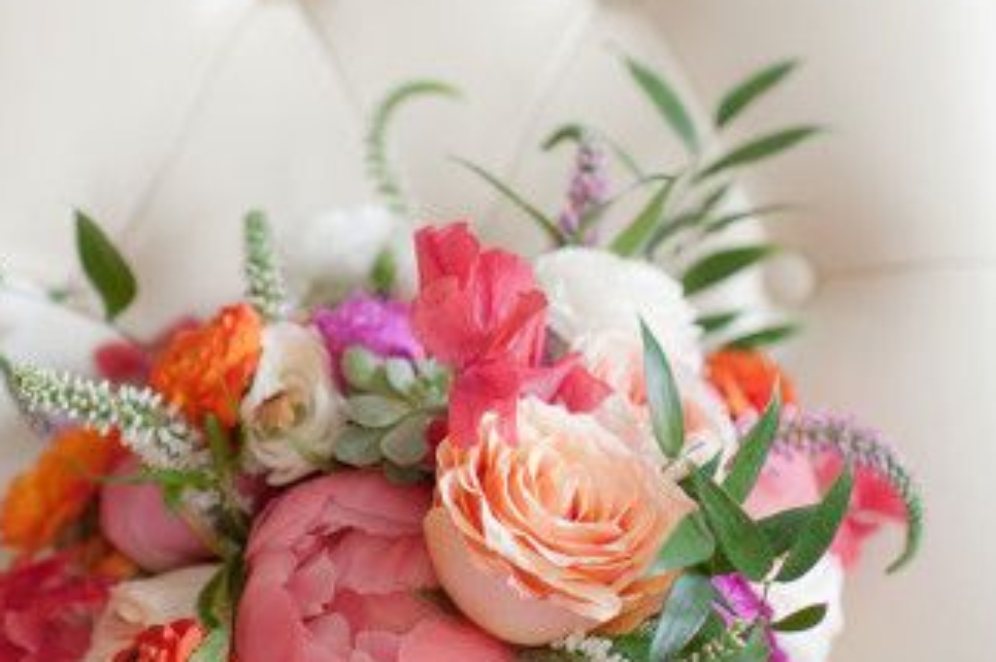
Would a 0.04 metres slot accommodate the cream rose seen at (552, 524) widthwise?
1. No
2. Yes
1
